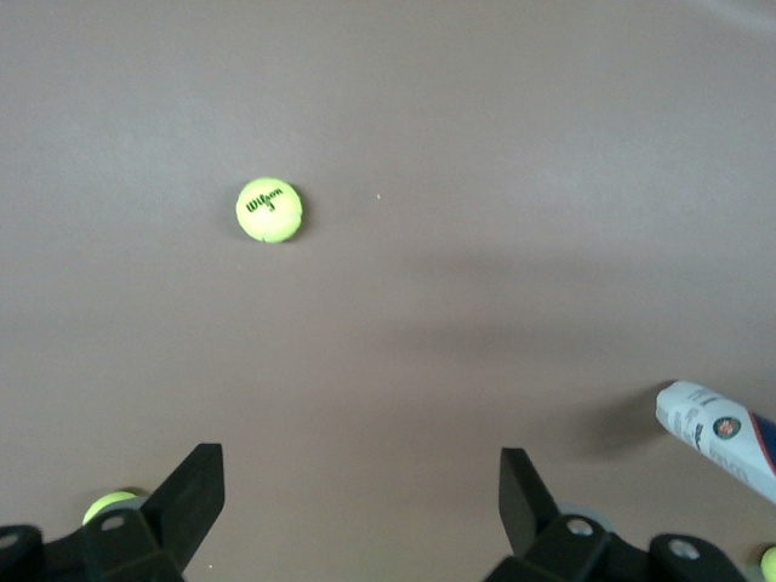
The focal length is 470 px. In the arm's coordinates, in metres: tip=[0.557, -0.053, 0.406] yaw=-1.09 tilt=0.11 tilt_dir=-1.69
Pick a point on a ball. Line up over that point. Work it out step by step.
Ball: at (268, 203)
Spot straight below the gripper: (353, 298)
Gap right in the picture ≈ -0.084 m
Gap up in the picture ≈ 0.113 m
Picture right, in the arm's axes = (cos(yaw), sin(yaw)) = (cos(-1.09), sin(-1.09)) = (0.462, -0.887)
Picture up, in the arm's axes = (-sin(yaw), cos(yaw)) = (0.887, 0.462)
Move = gap right × picture right + gap up × picture up = -0.084 × (0.462, -0.887) + 0.113 × (0.887, 0.462) = (0.061, 0.127) m
Goal = tip + move = (0.557, -0.053) + (0.061, 0.127) = (0.618, 0.074) m
Length of the move = √(0.061² + 0.127²) = 0.141 m
Lined up before the move (within 0.02 m)? 0.141 ≥ 0.02, so no
